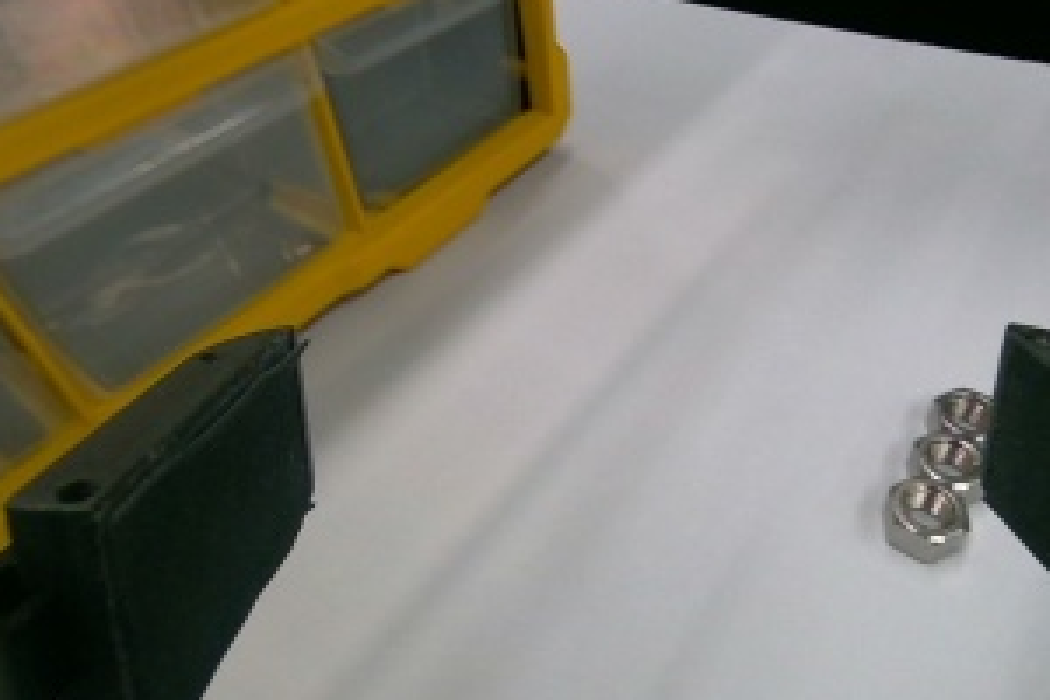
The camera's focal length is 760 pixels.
- Please tell me the depth of the drawer at (138, 236) as seen from the camera.
- 0.238m
- How long would the drawer at (138, 236) be if I held it up to a ruler?
- 0.110m
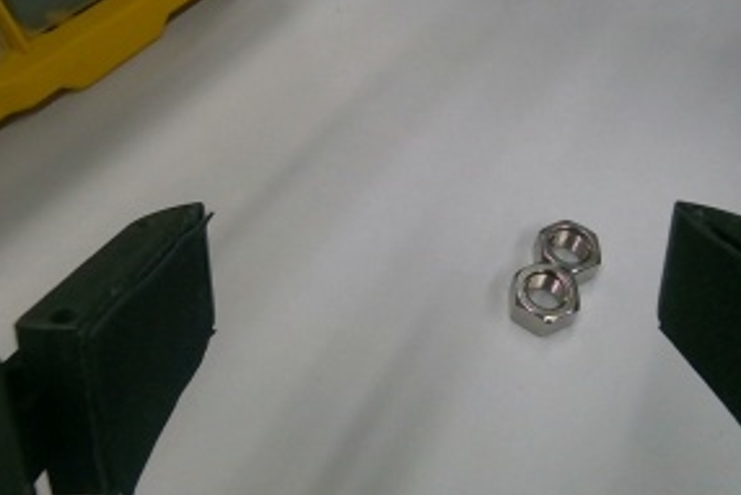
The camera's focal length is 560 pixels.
- Please tell me the depth of the small silver hexagonal steel nut at (545, 299) as seen from the camera.
- 0.189m
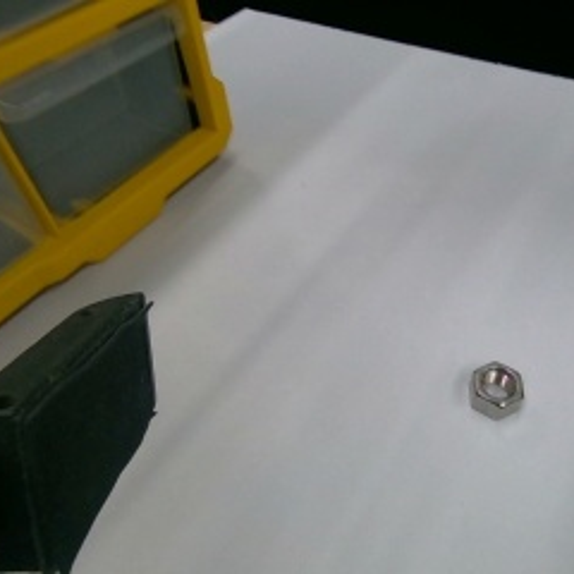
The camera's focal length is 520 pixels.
- Please tell me the depth of the small silver hexagonal steel nut as seen from the camera.
- 0.225m
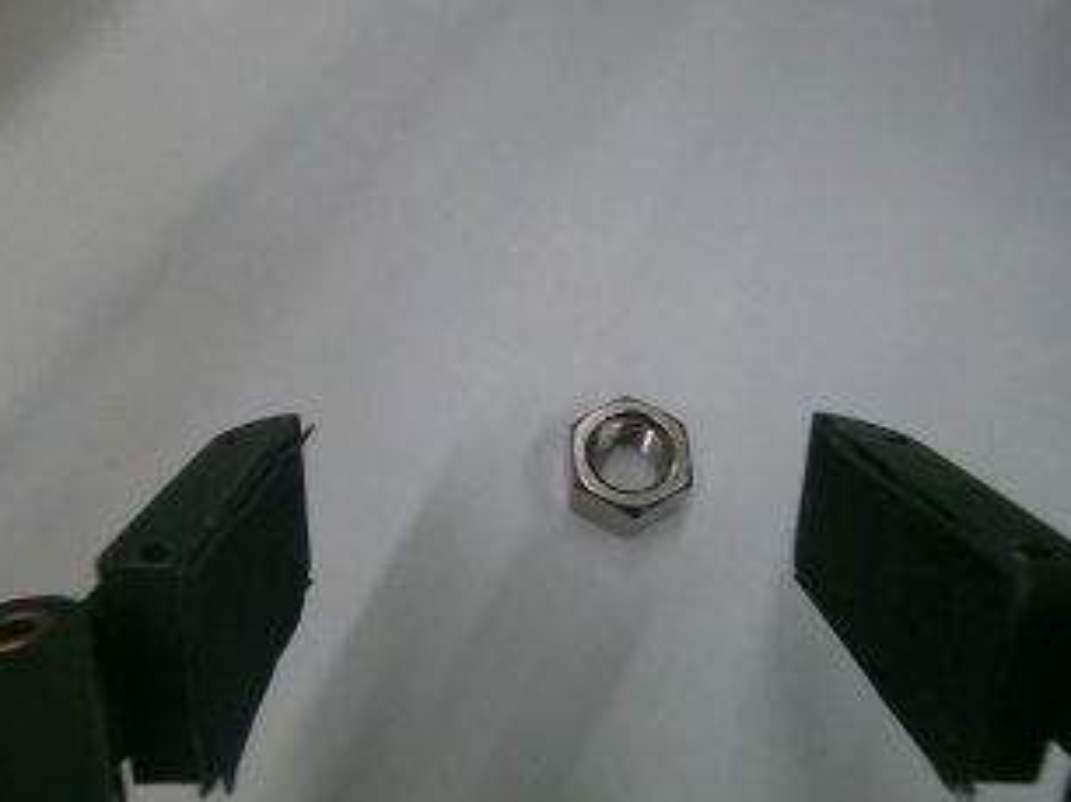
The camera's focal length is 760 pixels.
- Please tell me the depth of the small steel hex nut as seen from the camera.
- 0.134m
